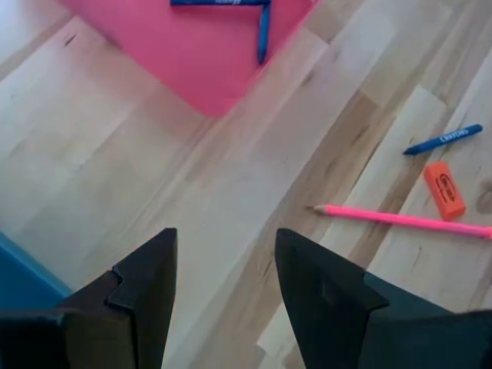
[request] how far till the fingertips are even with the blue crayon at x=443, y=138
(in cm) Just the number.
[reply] 20
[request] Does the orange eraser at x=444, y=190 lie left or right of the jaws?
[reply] right
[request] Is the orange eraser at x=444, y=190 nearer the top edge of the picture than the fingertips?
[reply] Yes.
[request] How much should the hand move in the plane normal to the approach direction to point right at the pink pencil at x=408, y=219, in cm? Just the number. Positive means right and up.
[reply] [16, -6]
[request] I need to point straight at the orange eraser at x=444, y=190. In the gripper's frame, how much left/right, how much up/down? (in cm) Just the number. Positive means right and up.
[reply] [20, -4]
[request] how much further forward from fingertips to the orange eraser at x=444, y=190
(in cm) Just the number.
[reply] 17
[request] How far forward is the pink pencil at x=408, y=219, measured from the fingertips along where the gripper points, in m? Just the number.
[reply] 0.15
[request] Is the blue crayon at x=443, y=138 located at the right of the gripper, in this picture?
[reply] Yes.
